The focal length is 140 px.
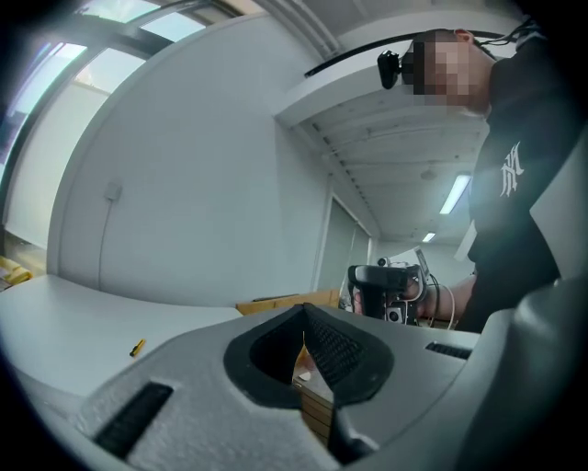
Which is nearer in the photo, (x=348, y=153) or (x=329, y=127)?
(x=329, y=127)

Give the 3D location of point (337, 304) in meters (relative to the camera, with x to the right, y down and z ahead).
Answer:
(0.807, 1.331, 2.438)

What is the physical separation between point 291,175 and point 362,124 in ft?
3.40

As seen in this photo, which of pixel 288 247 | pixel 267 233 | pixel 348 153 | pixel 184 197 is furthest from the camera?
pixel 348 153

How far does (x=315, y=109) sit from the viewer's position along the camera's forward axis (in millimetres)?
1006

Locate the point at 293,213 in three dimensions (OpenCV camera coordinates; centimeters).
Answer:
(-2.2, -22.8, 148.9)

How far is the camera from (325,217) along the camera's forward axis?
1950mm

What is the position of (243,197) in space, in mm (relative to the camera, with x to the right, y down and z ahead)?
(-419, -299, 1044)

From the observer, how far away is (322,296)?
77.61 inches

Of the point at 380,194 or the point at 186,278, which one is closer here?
the point at 186,278

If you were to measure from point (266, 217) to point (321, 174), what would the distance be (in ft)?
3.57

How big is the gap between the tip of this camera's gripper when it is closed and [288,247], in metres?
1.38

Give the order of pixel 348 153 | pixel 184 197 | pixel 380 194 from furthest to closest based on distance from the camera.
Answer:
1. pixel 380 194
2. pixel 348 153
3. pixel 184 197

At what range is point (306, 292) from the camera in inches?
70.85

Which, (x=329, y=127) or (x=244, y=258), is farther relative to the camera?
(x=329, y=127)

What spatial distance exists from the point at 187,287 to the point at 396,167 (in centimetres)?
277.7

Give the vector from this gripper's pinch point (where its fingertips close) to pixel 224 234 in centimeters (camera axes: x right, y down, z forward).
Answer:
(-53.5, -5.8, 85.3)

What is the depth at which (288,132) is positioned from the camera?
1.31 m

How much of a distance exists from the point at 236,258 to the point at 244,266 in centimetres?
10.8

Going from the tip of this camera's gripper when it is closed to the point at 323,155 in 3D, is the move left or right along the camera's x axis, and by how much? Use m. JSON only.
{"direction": "right", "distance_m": 0.361}

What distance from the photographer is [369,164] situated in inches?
71.30

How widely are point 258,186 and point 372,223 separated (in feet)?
11.85

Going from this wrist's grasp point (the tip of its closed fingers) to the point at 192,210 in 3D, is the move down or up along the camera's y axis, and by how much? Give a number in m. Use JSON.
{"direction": "up", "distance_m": 0.216}

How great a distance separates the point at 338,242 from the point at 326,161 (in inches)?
64.00

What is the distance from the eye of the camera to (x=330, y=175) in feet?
6.52

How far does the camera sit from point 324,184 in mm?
1901

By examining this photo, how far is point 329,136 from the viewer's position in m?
1.57
